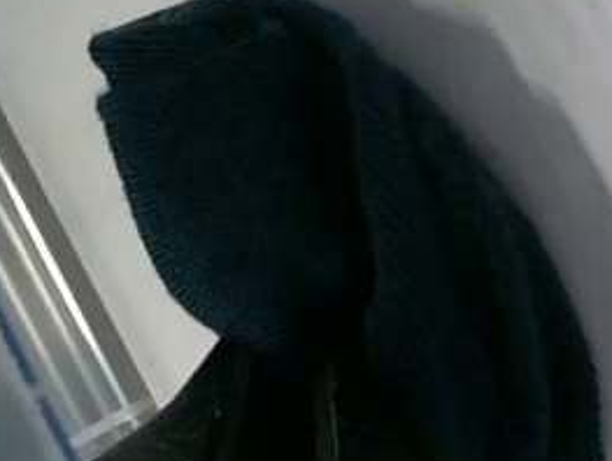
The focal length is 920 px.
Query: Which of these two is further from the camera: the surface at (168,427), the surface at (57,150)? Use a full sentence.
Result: From the camera's viewpoint, the farther of the surface at (168,427) and the surface at (57,150) is the surface at (57,150).
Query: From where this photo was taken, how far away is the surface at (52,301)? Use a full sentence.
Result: The estimated depth of the surface at (52,301) from the camera is 27.9 cm.
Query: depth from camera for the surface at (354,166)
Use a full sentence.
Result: Relative to the camera, the surface at (354,166) sits at a depth of 11.9 cm.
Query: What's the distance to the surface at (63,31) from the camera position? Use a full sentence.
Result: The surface at (63,31) appears at a camera distance of 20.7 cm.
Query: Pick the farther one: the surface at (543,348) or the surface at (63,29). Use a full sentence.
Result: For the surface at (543,348) versus the surface at (63,29), the deeper object is the surface at (63,29).
